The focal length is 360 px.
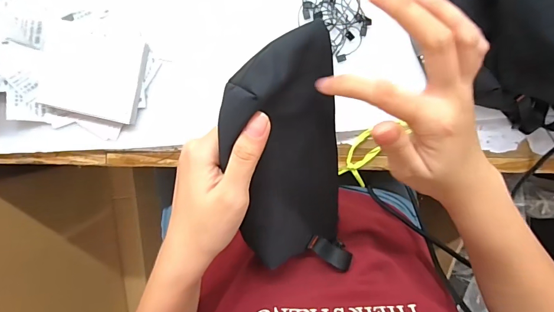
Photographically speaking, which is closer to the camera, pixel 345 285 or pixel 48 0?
pixel 345 285

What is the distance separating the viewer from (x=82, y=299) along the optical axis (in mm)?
575

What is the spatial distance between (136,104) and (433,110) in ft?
1.025

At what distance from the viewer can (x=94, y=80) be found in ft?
1.284

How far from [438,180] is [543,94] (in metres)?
0.234

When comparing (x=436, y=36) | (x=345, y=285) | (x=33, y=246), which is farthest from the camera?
(x=33, y=246)

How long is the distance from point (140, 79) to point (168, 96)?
0.035 meters

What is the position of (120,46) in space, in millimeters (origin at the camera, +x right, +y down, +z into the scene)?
(-167, -117, 385)

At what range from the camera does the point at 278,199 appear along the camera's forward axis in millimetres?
270

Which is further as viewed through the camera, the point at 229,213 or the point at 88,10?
the point at 88,10

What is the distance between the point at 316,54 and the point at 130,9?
0.261 metres

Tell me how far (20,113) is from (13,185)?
7.94 inches

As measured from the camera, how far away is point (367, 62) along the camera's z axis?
0.397 meters

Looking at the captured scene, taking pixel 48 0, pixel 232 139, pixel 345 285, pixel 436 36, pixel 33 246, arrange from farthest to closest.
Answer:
1. pixel 33 246
2. pixel 48 0
3. pixel 345 285
4. pixel 232 139
5. pixel 436 36

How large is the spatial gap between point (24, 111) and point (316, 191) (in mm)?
332

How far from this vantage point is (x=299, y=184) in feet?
0.918

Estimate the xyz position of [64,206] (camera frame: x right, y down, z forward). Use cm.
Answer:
(-36.8, 8.7, 62.3)

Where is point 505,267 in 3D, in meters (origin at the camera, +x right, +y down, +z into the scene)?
(0.187, 0.091, 0.294)

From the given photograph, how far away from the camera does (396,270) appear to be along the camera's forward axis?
0.324m

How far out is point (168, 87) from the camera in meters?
0.412

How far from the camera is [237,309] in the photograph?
12.06 inches

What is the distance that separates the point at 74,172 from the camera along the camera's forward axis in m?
0.632

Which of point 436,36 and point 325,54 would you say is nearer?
point 436,36
